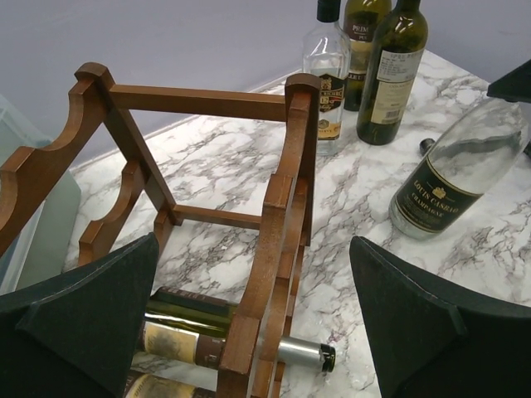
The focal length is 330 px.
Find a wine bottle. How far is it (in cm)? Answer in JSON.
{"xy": [478, 149], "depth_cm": 34.0}
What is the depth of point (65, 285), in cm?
8.8
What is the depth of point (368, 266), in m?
0.124
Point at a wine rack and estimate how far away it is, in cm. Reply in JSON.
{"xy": [250, 372], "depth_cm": 15.0}
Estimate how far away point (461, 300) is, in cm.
7.7
